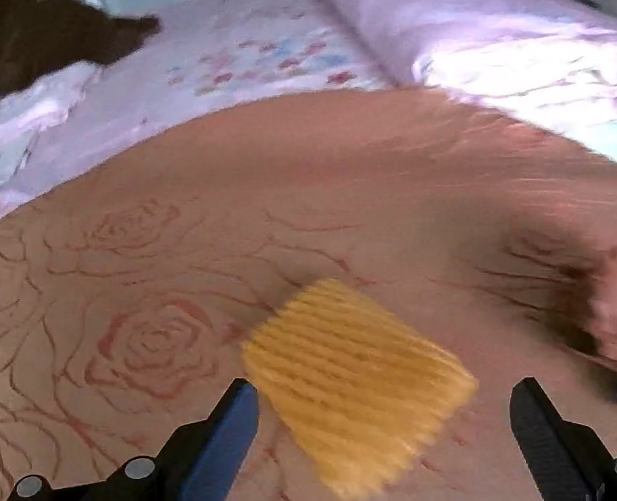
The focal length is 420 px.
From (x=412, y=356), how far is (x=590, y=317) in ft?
0.228

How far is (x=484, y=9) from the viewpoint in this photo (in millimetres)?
663

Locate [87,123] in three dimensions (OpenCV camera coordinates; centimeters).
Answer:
(-49.1, -27.8, 79.1)

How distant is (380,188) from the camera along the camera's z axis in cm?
25.7

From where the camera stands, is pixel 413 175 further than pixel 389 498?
Yes

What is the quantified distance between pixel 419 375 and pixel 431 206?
125 millimetres

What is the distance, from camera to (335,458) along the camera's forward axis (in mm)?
126

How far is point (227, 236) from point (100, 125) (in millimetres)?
706

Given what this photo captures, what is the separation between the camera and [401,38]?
25.35 inches

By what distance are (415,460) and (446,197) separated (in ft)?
0.526

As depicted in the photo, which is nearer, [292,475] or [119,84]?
[292,475]

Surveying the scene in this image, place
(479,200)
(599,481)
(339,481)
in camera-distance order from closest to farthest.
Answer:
1. (599,481)
2. (339,481)
3. (479,200)

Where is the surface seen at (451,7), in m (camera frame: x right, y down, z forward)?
(0.249, -0.473, 0.669)

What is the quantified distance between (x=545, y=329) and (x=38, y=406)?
251 mm

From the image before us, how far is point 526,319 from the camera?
17.3 centimetres

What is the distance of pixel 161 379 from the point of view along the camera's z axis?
6.82 inches

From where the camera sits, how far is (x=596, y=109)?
62.2cm

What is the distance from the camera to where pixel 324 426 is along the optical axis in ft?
0.441

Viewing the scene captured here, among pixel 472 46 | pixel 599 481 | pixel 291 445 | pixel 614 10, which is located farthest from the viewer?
pixel 614 10

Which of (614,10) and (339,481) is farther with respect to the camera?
(614,10)

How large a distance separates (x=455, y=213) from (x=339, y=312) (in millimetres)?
110

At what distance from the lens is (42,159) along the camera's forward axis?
715 millimetres

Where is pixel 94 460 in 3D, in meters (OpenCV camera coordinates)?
(-0.097, 0.086, 0.147)
